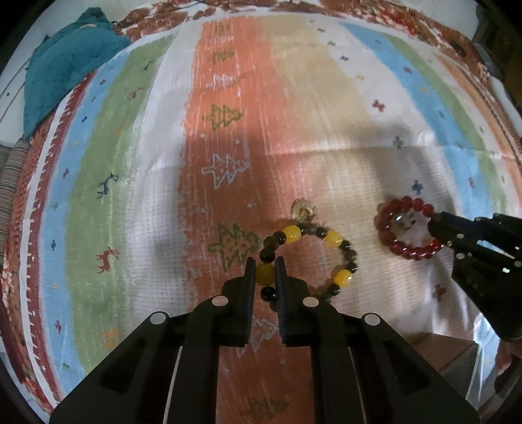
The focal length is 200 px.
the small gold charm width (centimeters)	2.0
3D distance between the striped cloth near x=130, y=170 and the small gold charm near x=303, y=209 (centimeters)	17.9
